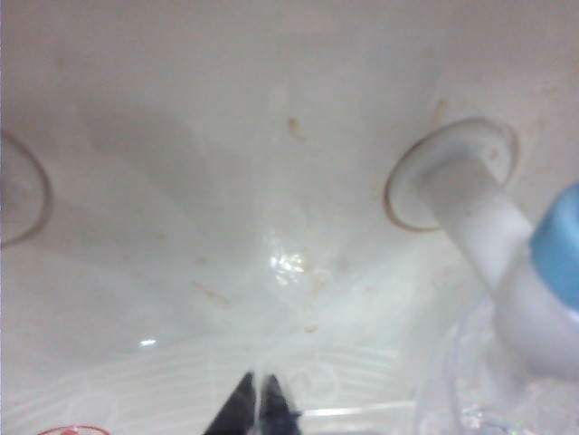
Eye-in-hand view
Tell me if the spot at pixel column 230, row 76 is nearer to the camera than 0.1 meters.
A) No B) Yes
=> B
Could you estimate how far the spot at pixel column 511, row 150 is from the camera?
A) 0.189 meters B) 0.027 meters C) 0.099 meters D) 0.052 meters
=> C
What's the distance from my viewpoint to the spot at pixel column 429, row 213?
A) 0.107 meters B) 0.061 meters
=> A
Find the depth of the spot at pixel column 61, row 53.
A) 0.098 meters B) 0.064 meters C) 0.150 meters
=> B
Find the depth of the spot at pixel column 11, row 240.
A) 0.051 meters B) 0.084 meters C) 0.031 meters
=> B
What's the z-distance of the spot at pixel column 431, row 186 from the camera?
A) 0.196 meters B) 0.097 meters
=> B
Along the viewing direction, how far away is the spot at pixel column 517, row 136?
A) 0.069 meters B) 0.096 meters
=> B
